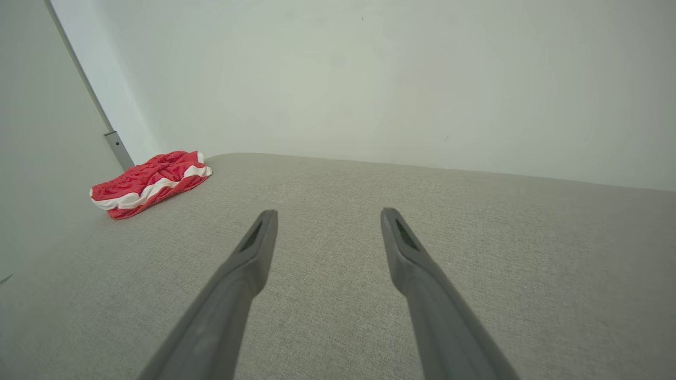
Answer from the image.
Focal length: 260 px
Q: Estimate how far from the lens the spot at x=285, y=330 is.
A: Its depth is about 8.4 inches.
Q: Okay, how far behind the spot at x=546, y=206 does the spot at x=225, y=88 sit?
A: Something like 18.3 inches.
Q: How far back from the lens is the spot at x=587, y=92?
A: 16.9 inches from the camera.
